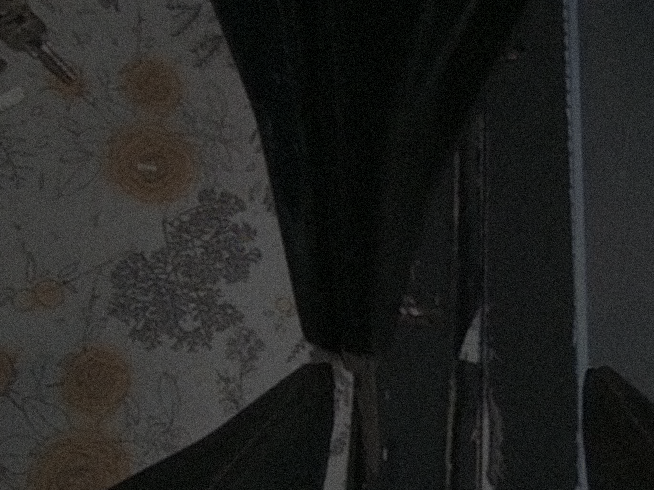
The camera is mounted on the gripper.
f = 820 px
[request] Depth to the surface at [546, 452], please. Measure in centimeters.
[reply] ~41.3 centimeters
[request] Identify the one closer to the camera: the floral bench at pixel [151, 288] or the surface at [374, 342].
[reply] The surface at [374, 342]
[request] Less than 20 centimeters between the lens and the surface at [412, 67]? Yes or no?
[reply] Yes
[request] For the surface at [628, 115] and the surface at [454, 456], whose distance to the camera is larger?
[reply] The surface at [628, 115]
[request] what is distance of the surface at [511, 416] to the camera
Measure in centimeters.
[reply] ~41.5 centimeters
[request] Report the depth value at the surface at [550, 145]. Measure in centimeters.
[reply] ~48.5 centimeters
